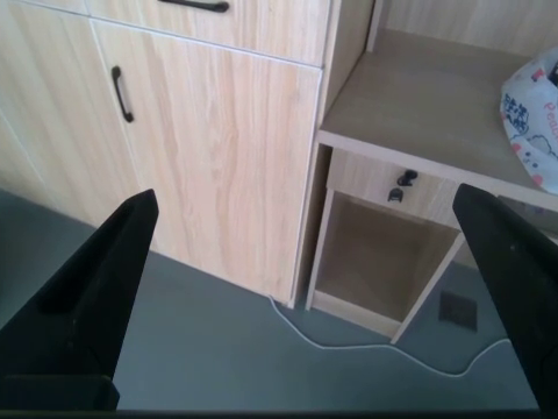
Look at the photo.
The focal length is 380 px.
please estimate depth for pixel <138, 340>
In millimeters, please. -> approximately 1047 mm
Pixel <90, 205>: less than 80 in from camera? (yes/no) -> yes
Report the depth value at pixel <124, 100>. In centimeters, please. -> approximately 75.9 cm
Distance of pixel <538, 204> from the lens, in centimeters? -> approximately 58.5 cm
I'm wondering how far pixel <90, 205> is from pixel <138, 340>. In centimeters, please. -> approximately 41.3 cm
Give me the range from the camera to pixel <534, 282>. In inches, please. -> approximately 3.6 in
